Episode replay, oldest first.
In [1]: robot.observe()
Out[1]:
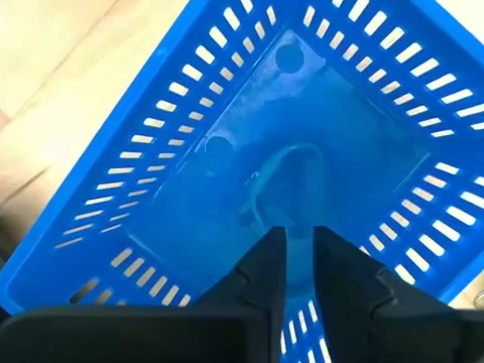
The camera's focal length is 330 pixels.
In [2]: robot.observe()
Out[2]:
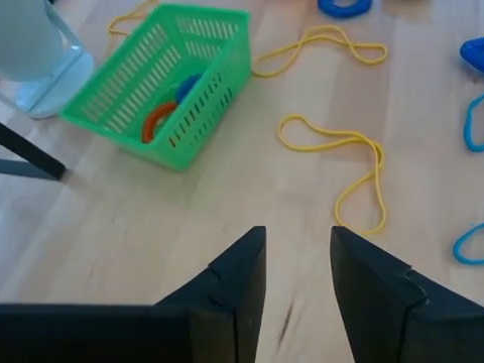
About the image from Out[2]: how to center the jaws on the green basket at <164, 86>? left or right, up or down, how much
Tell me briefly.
Go 11.8 centimeters to the left and 3.6 centimeters up.

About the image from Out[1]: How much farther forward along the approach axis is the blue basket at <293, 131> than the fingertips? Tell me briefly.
About 4.7 centimeters along the axis.

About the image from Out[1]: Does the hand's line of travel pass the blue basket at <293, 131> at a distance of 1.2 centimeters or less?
no

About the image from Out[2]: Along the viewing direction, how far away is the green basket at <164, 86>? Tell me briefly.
It's 34.1 centimeters away.

